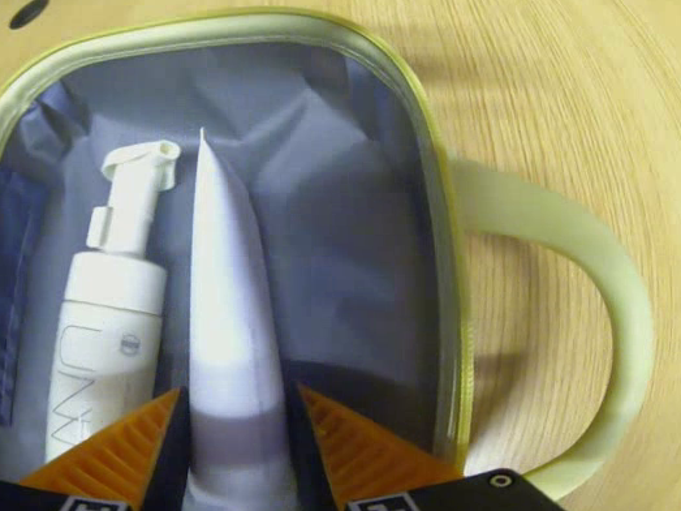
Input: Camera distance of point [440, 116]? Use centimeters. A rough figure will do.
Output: 20
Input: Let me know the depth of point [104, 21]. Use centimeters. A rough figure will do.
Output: 23
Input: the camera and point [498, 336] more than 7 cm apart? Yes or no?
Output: Yes.
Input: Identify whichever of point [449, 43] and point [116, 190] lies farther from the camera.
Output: point [449, 43]
